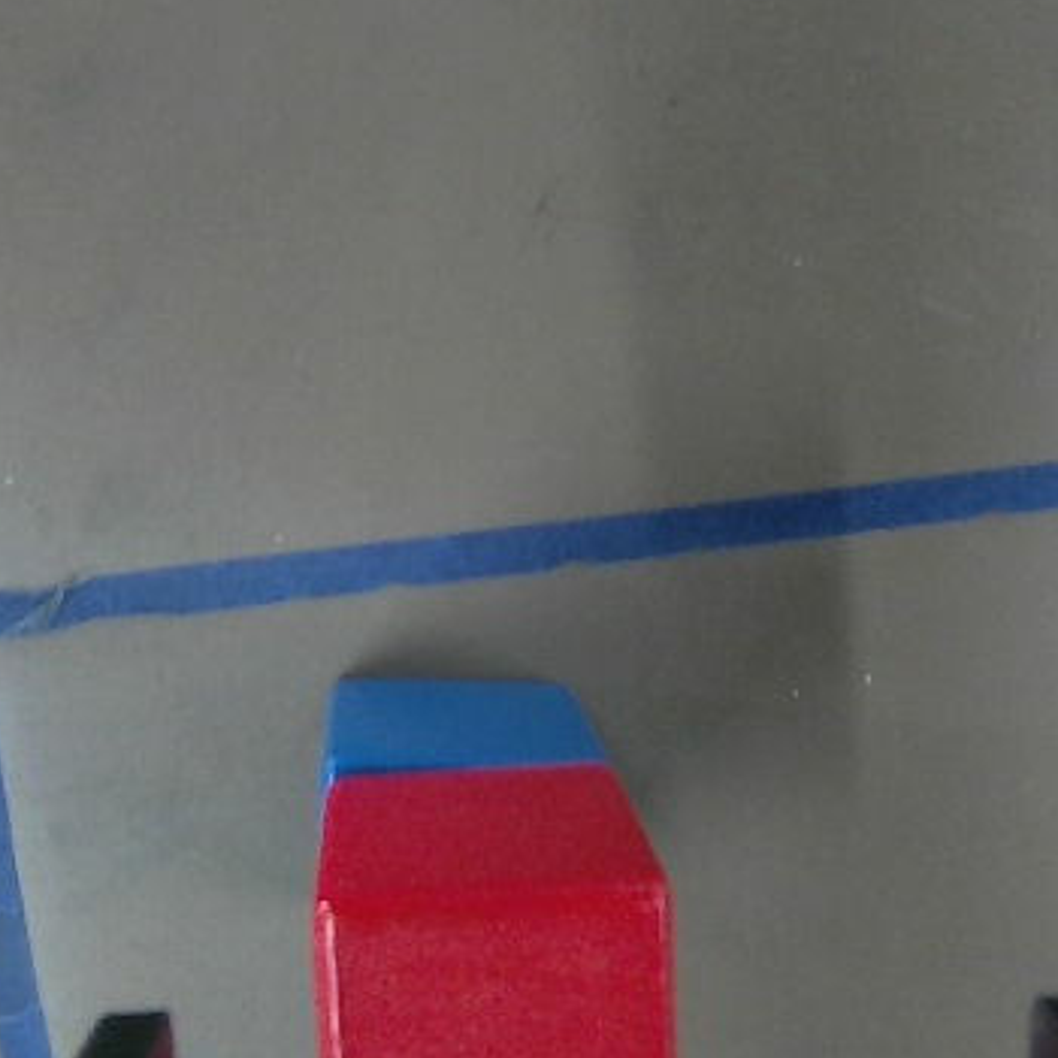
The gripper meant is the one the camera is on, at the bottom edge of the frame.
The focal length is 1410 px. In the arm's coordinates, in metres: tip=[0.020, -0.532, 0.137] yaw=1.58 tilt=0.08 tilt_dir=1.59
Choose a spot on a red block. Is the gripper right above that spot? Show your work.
Red block: at (494, 908)
Going straight down, the gripper lands at: (557, 923)
Gap right in the picture ≈ -0.009 m
Gap up in the picture ≈ 0.002 m
Picture right, in the arm's axes = (cos(yaw), sin(yaw)) = (cos(1.58), sin(1.58)) = (-0.009, 1.000)
Picture up, in the arm's axes = (-sin(yaw), cos(yaw)) = (-1.000, -0.009)
Move = gap right · picture right + gap up · picture up = -0.009 · (-0.009, 1.000) + 0.002 · (-1.000, -0.009) = (-0.002, -0.009) m
Goal = tip + move = (0.020, -0.532) + (-0.002, -0.009) = (0.018, -0.541) m
Distance to move = √((-0.002)² + (-0.009)²) = 0.009 m
Lined up (within 0.02 m)? 0.009 < 0.02, so yes
